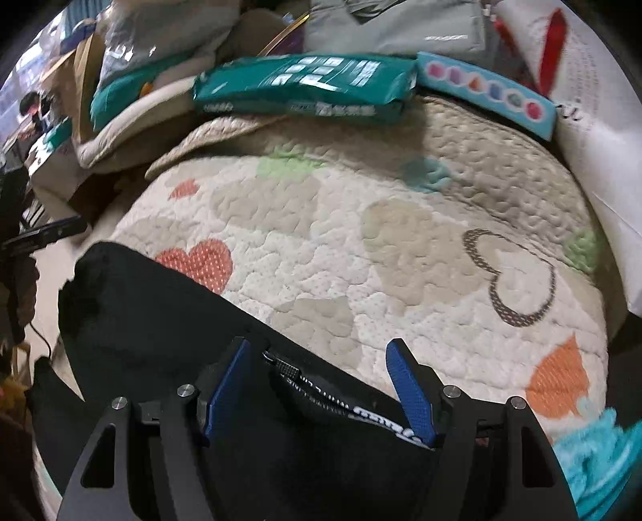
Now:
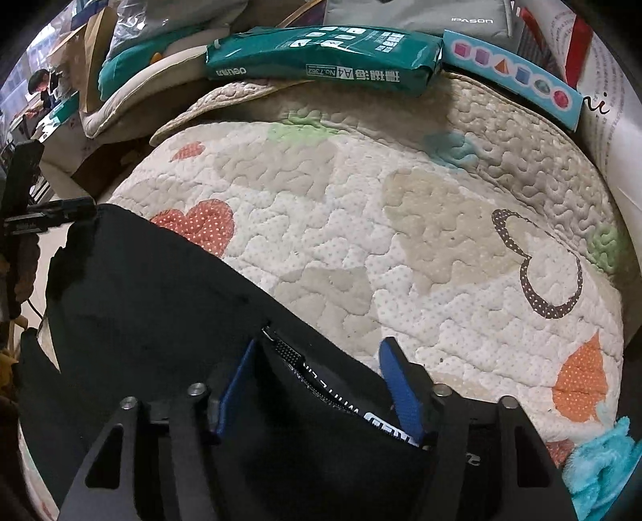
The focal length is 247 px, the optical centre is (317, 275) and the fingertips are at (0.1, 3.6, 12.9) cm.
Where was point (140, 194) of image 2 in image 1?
[142, 232]
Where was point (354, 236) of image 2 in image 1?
[336, 269]
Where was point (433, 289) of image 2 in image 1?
[406, 310]
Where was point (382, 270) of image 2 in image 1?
[361, 297]
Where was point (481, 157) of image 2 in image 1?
[454, 180]
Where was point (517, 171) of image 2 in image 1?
[490, 189]
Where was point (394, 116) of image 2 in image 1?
[372, 146]
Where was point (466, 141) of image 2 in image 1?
[440, 166]
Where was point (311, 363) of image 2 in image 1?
[308, 376]
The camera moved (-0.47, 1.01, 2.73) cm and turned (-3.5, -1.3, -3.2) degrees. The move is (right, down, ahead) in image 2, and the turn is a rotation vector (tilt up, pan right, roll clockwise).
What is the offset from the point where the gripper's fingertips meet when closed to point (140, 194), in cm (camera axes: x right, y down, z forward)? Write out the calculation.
Match in image 1: (142, 232)
Lens distortion: too large to triangulate
Depth ~ 19.1 cm
Right of the camera ~ -17.8 cm
Down from the camera ~ -8.1 cm
From the fingertips = (right, down, depth) - fingertips = (-17.8, -8.1, 19.1) - (0.1, 3.6, 12.9) = (-17.9, -11.7, 6.2) cm
If I closed now, would that point be between the fingertips? no
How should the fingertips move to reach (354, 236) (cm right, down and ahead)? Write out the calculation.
Match in image 1: (336, 269)
Lens distortion: small
Corrected for the turn = (336, 269) rotated by (3.5, 1.3, 3.2) degrees = (342, 255)
Shift in y = 255 - 236 = 19 px
Pixels from centre = 255 - 275 = -20 px
Depth = (focal length * move down - pixels from centre * move ahead) / shift = (247 * 1.01 - (-20) * 2.73) / 19 = (249.47 - (-54.6)) / 19 = 304.07 / 19 = 16.0 cm
Right of the camera = (x - centre x) * depth / focal length = (354 - 317) * 16.0 / 247 = 2.4 cm
Down from the camera = (y - centre y) * depth / focal length = (236 - 275) * 16.0 / 247 = -2.5 cm
From the fingertips = (right, down, depth) - fingertips = (2.4, -2.5, 16.0) - (0.1, 3.6, 12.9) = (2.3, -6.1, 3.1) cm
If I closed now, would that point be between the fingertips? no
